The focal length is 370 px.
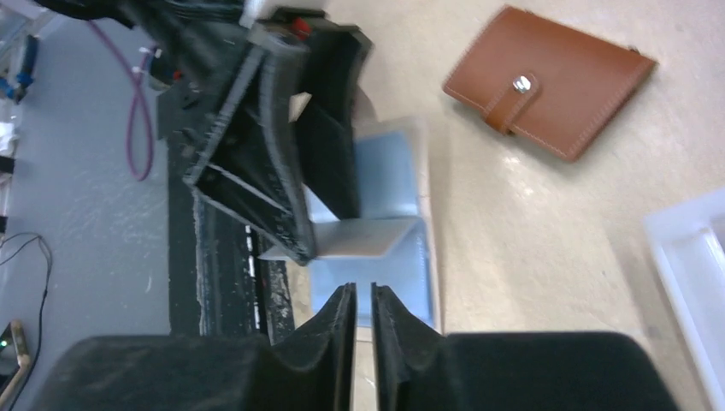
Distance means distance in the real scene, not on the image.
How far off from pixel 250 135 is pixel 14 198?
66.5 centimetres

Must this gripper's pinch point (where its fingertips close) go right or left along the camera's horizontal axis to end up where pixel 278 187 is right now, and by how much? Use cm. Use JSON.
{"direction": "left", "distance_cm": 4.7}

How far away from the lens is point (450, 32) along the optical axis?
0.295 m

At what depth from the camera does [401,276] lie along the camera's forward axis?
262 mm

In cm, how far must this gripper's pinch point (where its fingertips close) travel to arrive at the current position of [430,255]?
11.7

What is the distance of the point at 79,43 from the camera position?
612mm

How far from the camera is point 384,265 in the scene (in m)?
0.269

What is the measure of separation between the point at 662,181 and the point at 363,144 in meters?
0.188

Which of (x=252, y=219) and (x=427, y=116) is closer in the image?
(x=252, y=219)

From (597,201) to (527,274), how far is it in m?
0.060

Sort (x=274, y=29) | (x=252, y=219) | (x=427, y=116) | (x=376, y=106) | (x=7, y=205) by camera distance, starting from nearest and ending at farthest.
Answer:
1. (x=274, y=29)
2. (x=252, y=219)
3. (x=427, y=116)
4. (x=376, y=106)
5. (x=7, y=205)

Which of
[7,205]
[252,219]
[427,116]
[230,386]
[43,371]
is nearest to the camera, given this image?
[230,386]

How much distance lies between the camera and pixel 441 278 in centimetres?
25.7

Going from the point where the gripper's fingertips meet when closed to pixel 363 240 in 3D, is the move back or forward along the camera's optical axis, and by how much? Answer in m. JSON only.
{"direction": "forward", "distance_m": 0.085}

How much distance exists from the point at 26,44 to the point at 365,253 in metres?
0.860

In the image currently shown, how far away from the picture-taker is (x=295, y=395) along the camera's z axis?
1.64 inches

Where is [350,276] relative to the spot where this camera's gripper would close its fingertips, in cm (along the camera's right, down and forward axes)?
(-1.3, 2.5, 13.7)

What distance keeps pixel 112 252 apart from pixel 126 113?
18.8 cm

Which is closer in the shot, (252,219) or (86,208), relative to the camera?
(252,219)

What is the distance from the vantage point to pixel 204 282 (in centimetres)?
35.6

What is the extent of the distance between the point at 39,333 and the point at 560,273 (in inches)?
23.81

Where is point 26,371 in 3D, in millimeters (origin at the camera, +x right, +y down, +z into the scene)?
(-430, 201, 461)

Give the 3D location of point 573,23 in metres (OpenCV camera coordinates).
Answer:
(0.139, -0.128, 0.251)

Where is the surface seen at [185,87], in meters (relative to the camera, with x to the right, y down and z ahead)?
(-0.218, -0.146, 0.438)

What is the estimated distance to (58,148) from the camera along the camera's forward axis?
0.568 m

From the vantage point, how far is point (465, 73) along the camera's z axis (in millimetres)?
259

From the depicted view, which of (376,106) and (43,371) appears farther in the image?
(43,371)
